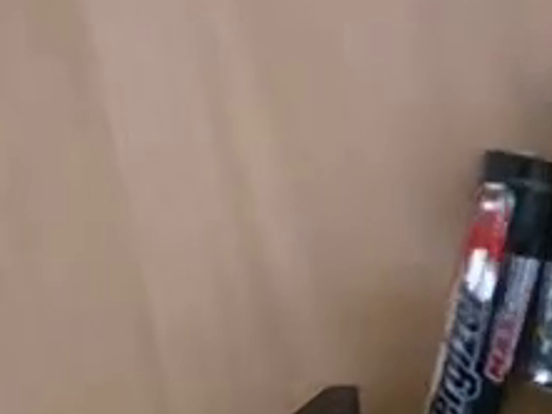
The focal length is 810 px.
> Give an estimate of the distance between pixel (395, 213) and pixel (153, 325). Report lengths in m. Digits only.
0.036
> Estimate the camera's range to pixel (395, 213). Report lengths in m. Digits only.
0.100
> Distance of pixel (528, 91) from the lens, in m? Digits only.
0.095
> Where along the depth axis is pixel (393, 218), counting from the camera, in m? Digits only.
0.101
